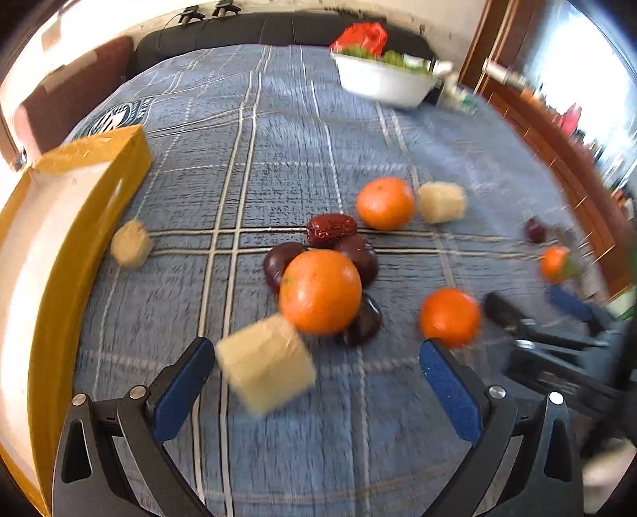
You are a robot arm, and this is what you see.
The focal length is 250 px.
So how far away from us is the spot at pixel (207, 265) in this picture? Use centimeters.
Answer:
13.8 centimeters.
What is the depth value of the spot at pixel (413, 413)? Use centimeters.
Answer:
10.7 centimeters.
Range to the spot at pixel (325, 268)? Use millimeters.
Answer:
93 millimeters.
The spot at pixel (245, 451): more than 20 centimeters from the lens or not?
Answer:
No.
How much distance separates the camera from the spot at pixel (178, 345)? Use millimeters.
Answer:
113 millimeters.
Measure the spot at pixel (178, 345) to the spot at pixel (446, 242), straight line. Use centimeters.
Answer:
19.3 centimeters.
